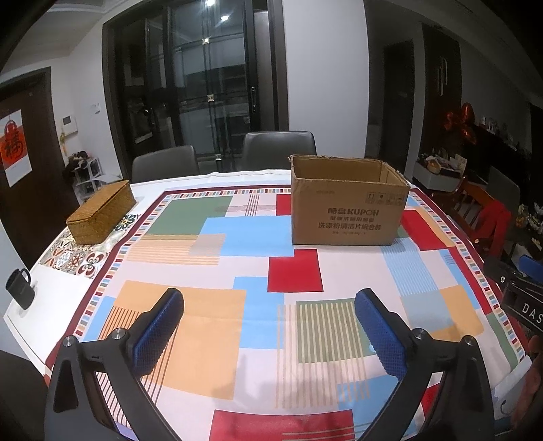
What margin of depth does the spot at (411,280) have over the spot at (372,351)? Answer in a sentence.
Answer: The range offset of the spot at (411,280) beyond the spot at (372,351) is 93 mm.
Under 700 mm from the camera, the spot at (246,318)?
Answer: Yes
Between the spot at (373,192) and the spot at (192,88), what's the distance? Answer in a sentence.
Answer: The straight-line distance between the spot at (373,192) and the spot at (192,88) is 1606 mm.
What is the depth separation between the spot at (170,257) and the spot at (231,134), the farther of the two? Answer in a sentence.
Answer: From the viewpoint, the spot at (231,134) is farther than the spot at (170,257) by approximately 1098 mm.
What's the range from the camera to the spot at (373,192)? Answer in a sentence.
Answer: From the viewpoint of this photo, the spot at (373,192) is 340 mm away.
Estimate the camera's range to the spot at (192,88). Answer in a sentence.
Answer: The camera sees the spot at (192,88) at a depth of 1272 mm.
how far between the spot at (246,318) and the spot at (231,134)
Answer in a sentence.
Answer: The distance separating the spot at (246,318) and the spot at (231,134) is roughly 1539 mm.
